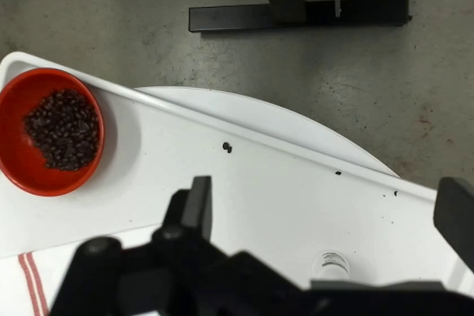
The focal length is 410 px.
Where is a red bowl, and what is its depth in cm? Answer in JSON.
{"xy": [40, 181], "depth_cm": 55.6}
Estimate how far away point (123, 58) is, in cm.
136.2
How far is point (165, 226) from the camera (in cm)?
11.9
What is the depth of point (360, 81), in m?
1.23
